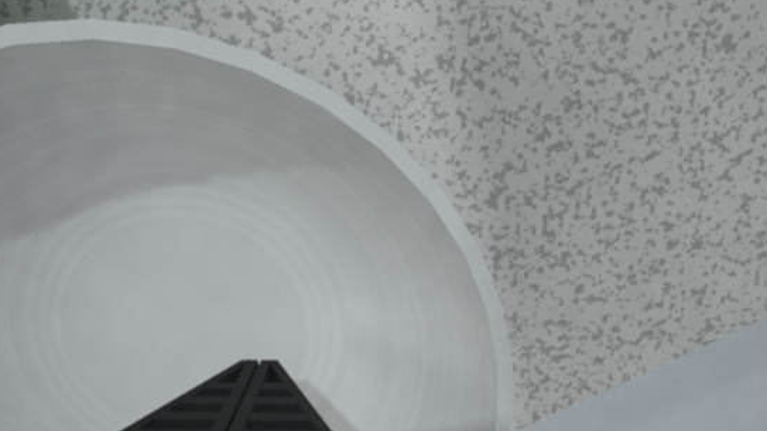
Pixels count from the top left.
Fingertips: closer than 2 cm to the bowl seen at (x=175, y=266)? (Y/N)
N
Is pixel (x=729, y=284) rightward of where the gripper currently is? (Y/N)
Y
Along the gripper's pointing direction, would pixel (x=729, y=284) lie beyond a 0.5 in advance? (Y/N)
Y
